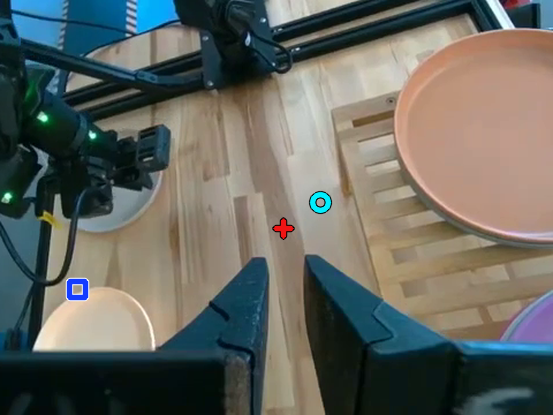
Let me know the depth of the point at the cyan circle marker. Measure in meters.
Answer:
0.525
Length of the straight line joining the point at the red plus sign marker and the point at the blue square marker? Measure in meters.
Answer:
0.326
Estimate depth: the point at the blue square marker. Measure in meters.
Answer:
0.543
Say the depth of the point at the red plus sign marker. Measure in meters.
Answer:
0.519
